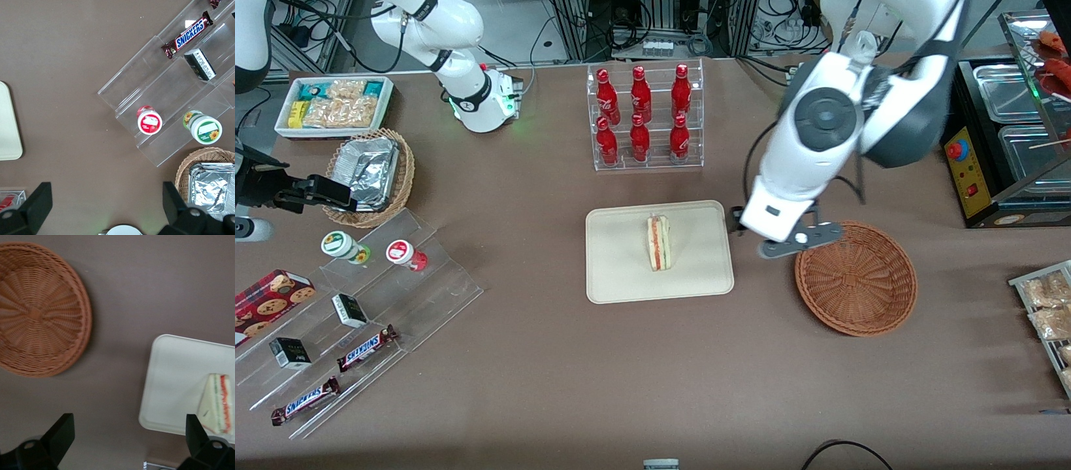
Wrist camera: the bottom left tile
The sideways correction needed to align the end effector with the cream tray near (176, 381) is 9.4 cm to the right.
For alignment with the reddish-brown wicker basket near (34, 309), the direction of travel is left.
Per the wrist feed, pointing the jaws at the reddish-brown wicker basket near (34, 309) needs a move up.
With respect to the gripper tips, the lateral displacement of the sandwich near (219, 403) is 18.7 cm to the right.
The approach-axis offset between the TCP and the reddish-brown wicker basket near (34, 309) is 31.5 cm.
